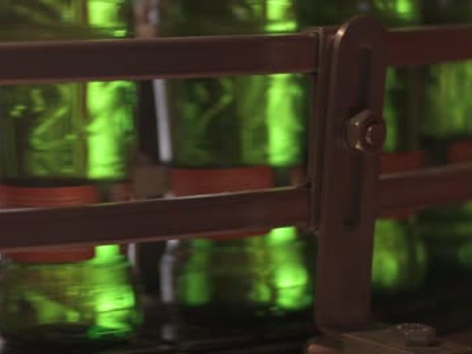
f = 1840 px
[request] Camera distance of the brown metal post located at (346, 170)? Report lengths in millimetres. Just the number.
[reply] 819
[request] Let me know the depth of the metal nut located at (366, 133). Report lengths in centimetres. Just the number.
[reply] 80
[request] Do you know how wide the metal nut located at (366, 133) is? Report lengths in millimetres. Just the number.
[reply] 19
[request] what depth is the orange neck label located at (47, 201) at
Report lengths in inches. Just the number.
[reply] 32
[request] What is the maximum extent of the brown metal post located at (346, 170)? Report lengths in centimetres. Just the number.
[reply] 14
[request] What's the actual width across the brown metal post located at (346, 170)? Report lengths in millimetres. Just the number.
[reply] 29
